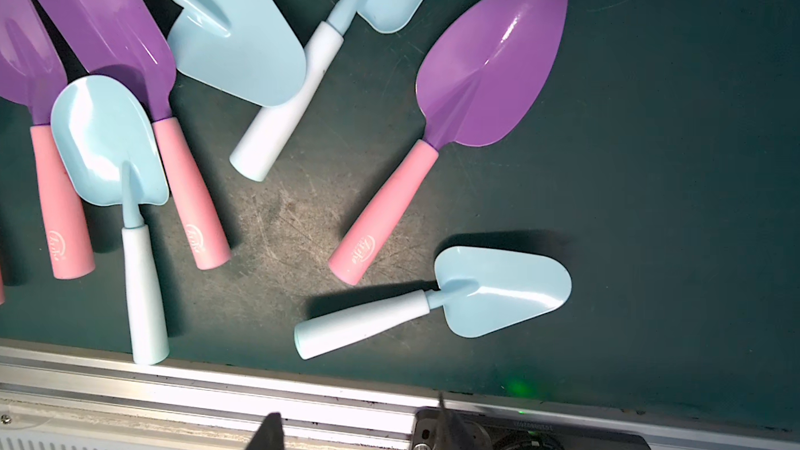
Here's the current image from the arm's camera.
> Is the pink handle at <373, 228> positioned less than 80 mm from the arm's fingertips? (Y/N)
N
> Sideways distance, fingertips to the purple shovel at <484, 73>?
81 mm to the right
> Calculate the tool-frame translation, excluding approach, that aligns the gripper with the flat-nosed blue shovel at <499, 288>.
105 mm to the right, 77 mm down
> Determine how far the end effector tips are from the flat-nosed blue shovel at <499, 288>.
about 214 mm
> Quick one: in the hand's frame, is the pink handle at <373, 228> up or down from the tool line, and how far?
30 mm down
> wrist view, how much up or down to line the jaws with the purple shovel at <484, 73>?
58 mm up
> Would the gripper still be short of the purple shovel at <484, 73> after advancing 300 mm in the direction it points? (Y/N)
N
